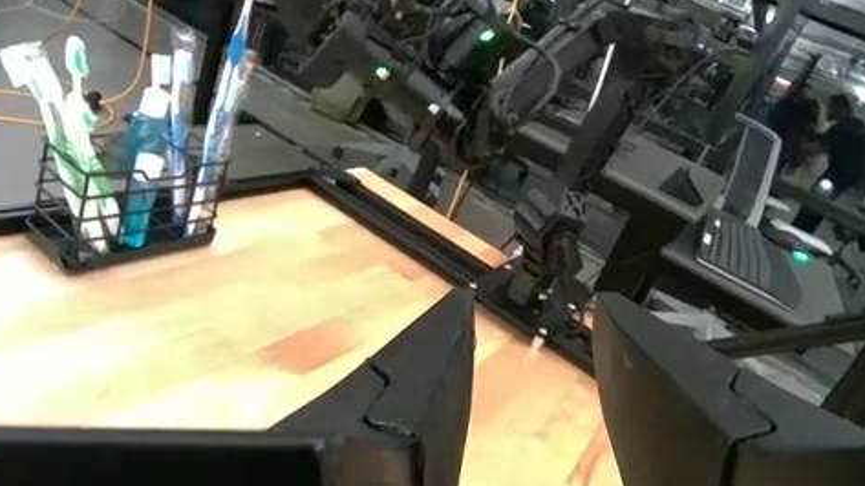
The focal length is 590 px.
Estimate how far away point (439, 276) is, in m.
0.797
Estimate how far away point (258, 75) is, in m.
4.163
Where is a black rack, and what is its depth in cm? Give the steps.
Pixel: (79, 236)
Edges: (122, 136), (133, 260)
Span in pixels = sqrt((133 - 122)^2 + (260 - 136)^2) = 124 px
Actual span: about 11.9 cm
Distance = focal length * actual span / span in pixels = 590 * 11.9 / 124 = 56.6 cm
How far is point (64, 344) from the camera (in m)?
0.455
